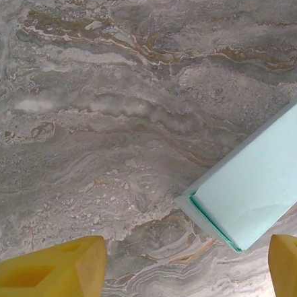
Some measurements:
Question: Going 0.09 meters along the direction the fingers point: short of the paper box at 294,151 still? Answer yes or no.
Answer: no

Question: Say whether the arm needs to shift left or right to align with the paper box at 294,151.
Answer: right

